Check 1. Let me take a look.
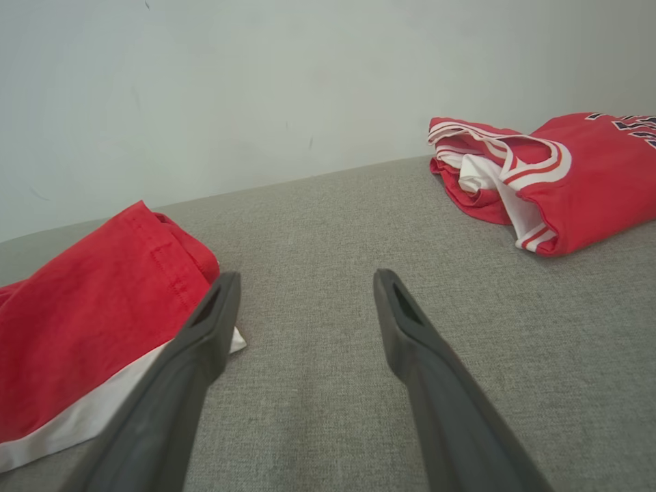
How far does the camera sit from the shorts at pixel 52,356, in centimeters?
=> Looks like 16.1 centimeters.
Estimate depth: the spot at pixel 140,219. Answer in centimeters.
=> 21.7 centimeters from the camera.
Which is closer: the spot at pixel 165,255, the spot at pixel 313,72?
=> the spot at pixel 165,255
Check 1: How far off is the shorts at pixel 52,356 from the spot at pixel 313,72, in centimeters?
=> Best guess: 43.9 centimeters.
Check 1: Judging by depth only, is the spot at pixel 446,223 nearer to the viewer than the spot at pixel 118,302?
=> no
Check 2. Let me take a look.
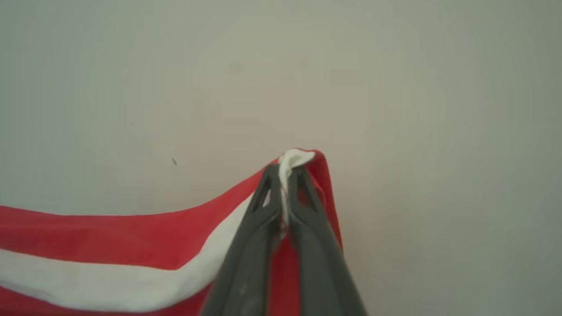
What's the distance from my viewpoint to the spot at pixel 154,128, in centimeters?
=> Roughly 27.1 centimeters.
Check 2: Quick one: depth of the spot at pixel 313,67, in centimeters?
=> Estimated at 29.2 centimeters.
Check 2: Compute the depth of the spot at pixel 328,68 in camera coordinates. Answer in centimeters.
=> Roughly 28.9 centimeters.
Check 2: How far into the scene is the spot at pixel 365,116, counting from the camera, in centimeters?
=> Its depth is about 27.0 centimeters.
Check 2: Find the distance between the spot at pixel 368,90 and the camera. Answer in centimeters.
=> It's about 27.9 centimeters away.
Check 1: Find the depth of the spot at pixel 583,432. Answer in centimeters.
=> It's roughly 12.9 centimeters from the lens.
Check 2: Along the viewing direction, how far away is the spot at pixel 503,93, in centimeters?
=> Depth: 25.9 centimeters.
